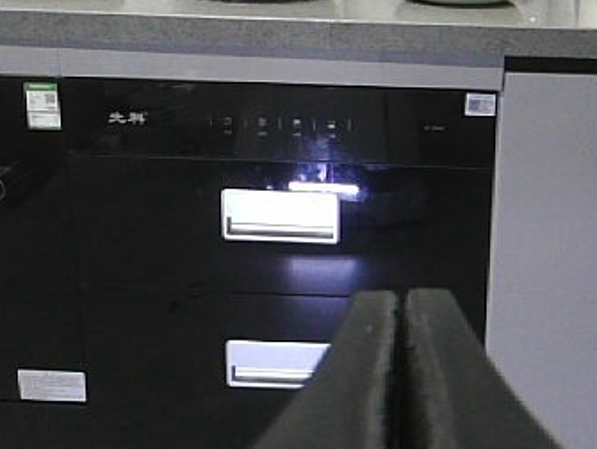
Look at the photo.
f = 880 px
**The spot at pixel column 487, row 209 is how far from the spot at pixel column 444, row 371, in millimetres? Answer in a sentence.**
distance from the spot at pixel column 444, row 371 to the spot at pixel column 487, row 209 is roughly 1169 mm

**How big is the depth gap between the spot at pixel column 487, row 209 and the spot at pixel column 328, row 448, in millimetres? Answer in a sentence.**
The front-to-back separation from the spot at pixel column 328, row 448 back to the spot at pixel column 487, row 209 is 1147 mm.

**I want to know how far the spot at pixel column 321, row 326 is from the spot at pixel column 551, row 171. [millimetres] Answer in a sentence.**
A straight line from the spot at pixel column 321, row 326 to the spot at pixel column 551, row 171 would be 418 mm long.

**The spot at pixel column 118, row 376 — depth, in millimetres? Answer in a sentence.**
The depth of the spot at pixel column 118, row 376 is 1381 mm.

**Is it the spot at pixel column 321, row 326 or the spot at pixel column 444, row 371 that's closer to the camera? Answer in a sentence.**
Between the spot at pixel column 321, row 326 and the spot at pixel column 444, row 371, the lens is nearest to the spot at pixel column 444, row 371.

**what depth is the spot at pixel column 239, row 118 at
[millimetres] Answer in a sentence.**
Seen from the camera, the spot at pixel column 239, row 118 lies at a depth of 1189 mm.

